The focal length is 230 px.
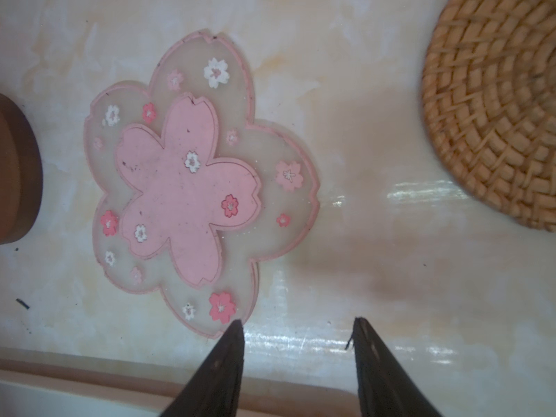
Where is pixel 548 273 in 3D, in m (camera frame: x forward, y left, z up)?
(0.085, -0.108, -0.024)

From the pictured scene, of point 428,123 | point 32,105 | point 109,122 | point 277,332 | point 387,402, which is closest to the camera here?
point 387,402

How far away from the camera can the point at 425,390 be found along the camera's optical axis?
4.17 inches

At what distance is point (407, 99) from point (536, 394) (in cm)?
12.7

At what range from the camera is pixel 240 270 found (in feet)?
0.433

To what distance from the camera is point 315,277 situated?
0.387ft

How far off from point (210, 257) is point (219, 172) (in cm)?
4.6

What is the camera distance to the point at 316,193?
0.113 m

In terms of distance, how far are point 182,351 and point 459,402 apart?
0.150m

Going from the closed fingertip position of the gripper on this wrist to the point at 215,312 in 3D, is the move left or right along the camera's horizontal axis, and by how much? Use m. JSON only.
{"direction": "left", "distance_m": 0.044}

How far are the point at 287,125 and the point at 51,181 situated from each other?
0.573 feet

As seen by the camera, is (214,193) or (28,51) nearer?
(214,193)

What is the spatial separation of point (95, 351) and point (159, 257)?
9.2 cm

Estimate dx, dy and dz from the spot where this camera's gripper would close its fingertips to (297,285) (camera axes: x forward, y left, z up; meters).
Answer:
(0.025, -0.003, 0.011)

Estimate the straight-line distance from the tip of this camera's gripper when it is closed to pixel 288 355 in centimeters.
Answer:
4.1

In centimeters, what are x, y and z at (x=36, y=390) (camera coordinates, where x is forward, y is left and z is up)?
(19.8, 18.3, -12.9)

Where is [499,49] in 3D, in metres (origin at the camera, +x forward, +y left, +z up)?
(0.079, -0.082, 0.055)

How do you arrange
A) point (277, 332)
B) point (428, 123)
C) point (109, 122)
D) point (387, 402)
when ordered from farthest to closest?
point (109, 122), point (277, 332), point (428, 123), point (387, 402)

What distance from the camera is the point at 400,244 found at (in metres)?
0.102

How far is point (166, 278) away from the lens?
0.151 m

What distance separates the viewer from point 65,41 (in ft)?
0.516

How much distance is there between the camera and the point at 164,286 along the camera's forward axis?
0.152m

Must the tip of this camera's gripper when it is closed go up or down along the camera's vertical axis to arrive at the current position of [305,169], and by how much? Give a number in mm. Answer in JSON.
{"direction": "up", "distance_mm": 66}

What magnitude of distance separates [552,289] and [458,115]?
75 mm

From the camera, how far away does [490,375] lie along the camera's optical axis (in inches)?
3.78

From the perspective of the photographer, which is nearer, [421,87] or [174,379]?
[421,87]

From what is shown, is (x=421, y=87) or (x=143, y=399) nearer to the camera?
(x=421, y=87)
